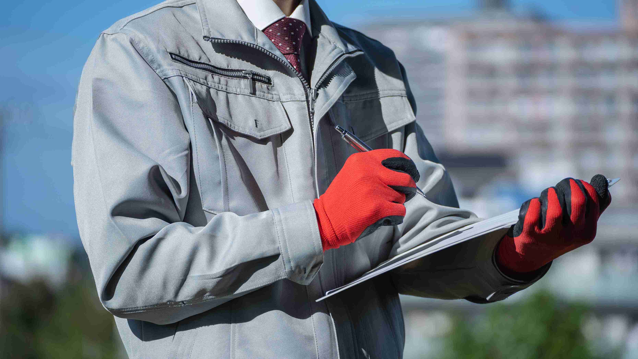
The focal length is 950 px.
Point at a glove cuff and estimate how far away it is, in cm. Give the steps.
Position in the image: (325, 227)
Endpoints: (316, 198), (332, 248)
Apparent size = sqrt((332 - 316)^2 + (248 - 198)^2) = 52 px
True size: about 7.0 cm
Depth = focal length * true size / apparent size = 950 * 7.0 / 52 = 127.9 cm
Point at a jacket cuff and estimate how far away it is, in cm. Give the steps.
Position in the image: (299, 241)
Endpoints: (293, 203), (305, 284)
Apparent size = sqrt((305 - 293)^2 + (284 - 203)^2) = 82 px
True size: about 10.8 cm
Depth = focal length * true size / apparent size = 950 * 10.8 / 82 = 125.1 cm
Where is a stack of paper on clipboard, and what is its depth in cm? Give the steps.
Position in the image: (435, 247)
Endpoints: (316, 301), (517, 213)
Apparent size = sqrt((517 - 316)^2 + (301 - 213)^2) = 219 px
True size: about 31.1 cm
Depth = focal length * true size / apparent size = 950 * 31.1 / 219 = 134.9 cm
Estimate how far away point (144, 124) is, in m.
1.293
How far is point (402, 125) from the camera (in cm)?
156.9
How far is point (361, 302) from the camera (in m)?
1.436
